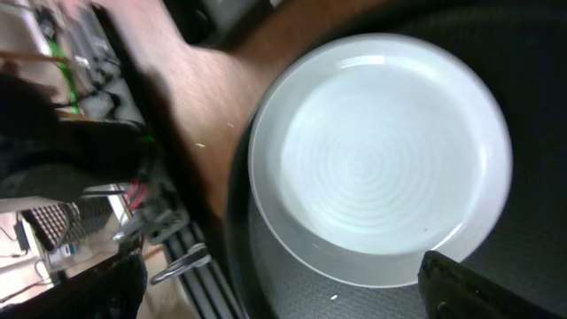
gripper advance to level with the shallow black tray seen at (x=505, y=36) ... 138 mm
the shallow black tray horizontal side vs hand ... Right
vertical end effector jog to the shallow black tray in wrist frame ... 66 mm up
